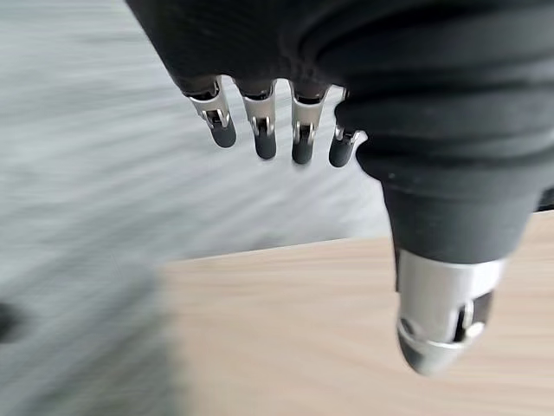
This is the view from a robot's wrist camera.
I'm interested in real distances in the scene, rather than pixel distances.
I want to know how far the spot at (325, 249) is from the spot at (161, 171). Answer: approximately 21.1 in
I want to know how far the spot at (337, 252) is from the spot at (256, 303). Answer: approximately 6.7 in
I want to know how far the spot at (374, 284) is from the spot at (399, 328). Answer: approximately 6.1 in
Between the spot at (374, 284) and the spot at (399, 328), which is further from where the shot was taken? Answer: the spot at (374, 284)
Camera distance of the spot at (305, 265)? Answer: approximately 11.5 in
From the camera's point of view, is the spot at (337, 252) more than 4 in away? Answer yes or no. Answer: yes
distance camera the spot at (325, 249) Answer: approximately 10.6 in
